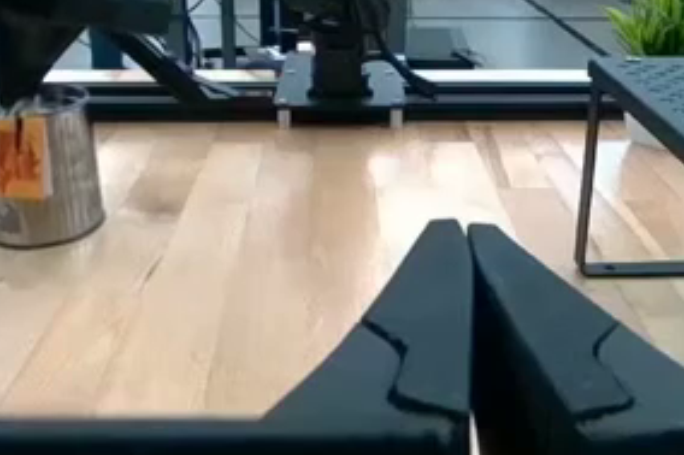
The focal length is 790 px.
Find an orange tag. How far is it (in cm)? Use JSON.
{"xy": [22, 176], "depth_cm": 50.3}
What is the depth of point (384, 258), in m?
0.507
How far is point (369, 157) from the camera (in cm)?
67.9
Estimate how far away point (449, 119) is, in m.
0.775
